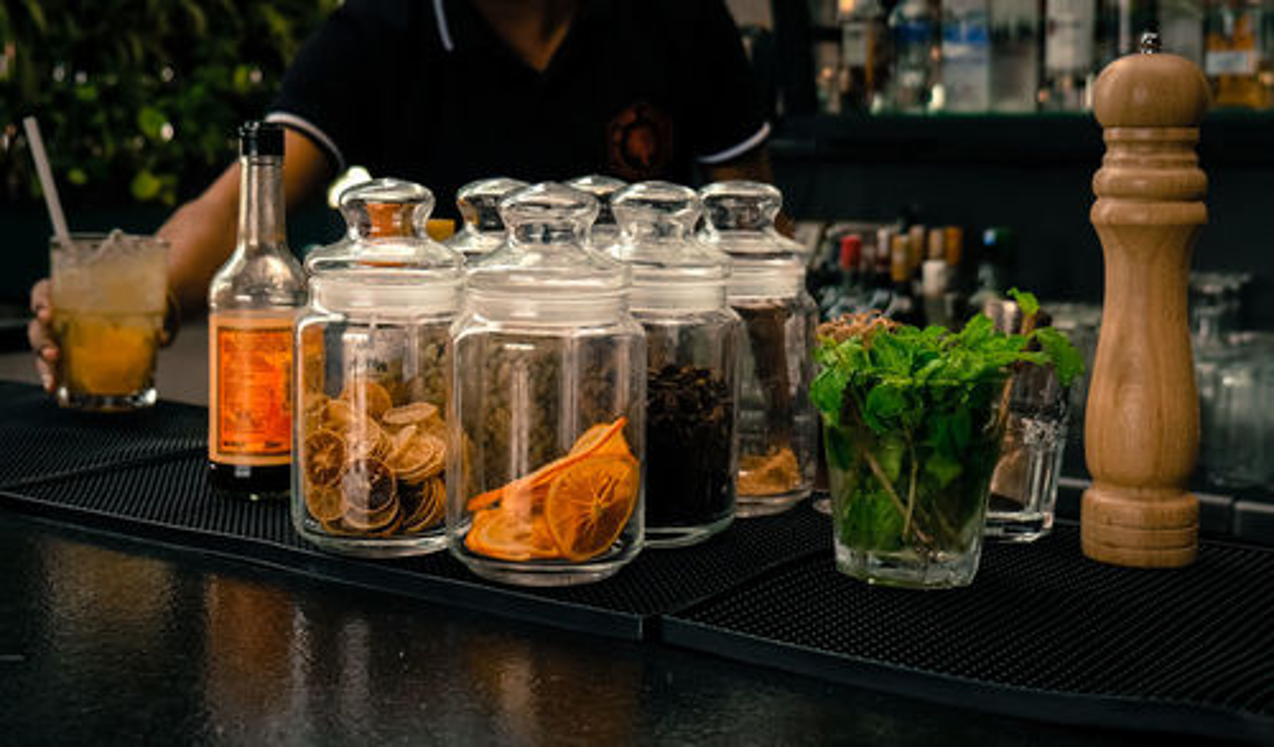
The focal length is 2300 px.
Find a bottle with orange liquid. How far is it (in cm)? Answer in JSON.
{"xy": [256, 332], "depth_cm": 120.4}
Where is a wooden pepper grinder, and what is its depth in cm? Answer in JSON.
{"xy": [1147, 314], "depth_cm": 109.8}
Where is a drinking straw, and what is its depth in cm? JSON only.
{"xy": [47, 182], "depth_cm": 148.9}
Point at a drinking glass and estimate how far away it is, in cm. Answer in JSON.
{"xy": [108, 319], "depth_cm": 151.4}
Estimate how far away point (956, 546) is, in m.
1.05
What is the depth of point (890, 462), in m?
1.04
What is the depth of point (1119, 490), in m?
1.11
